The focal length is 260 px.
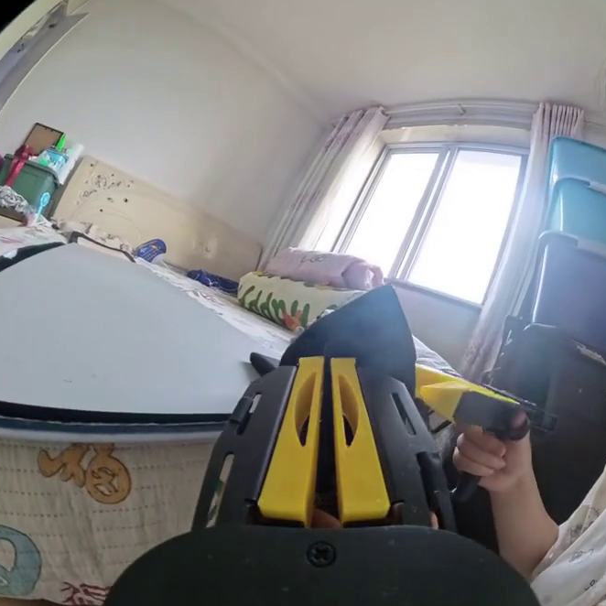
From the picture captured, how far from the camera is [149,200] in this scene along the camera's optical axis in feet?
8.198

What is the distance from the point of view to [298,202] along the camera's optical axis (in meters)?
3.162

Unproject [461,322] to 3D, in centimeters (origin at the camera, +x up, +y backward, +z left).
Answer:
(-10.0, -157.4, -109.8)

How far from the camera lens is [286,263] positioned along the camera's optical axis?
2.161m

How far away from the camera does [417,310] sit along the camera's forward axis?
6.077 feet

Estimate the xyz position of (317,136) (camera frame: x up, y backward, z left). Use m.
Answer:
(2.584, -3.617, -0.156)

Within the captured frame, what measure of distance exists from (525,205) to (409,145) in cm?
199.4

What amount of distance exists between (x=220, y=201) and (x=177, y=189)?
22.12 inches

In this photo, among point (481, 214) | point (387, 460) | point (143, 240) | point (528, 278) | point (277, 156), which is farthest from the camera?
point (277, 156)

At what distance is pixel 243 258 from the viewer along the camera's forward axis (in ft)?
11.408

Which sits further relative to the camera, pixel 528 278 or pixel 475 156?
pixel 475 156

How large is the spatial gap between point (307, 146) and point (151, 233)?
248.8 centimetres

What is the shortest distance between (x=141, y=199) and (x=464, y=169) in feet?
11.321

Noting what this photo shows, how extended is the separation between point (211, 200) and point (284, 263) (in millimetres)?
1573

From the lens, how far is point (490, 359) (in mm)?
1243

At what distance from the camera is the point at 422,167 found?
2.712 metres

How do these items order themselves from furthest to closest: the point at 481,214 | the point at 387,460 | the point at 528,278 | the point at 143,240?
the point at 143,240 → the point at 481,214 → the point at 528,278 → the point at 387,460

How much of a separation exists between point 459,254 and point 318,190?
175.4 cm

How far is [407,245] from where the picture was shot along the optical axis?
2.474m

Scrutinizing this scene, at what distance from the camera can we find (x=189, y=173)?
2732 mm

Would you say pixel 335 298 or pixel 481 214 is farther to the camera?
pixel 481 214

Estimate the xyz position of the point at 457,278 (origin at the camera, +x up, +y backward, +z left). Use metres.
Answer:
(0.259, -1.999, -1.324)

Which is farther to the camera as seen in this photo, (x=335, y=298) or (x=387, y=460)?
(x=335, y=298)
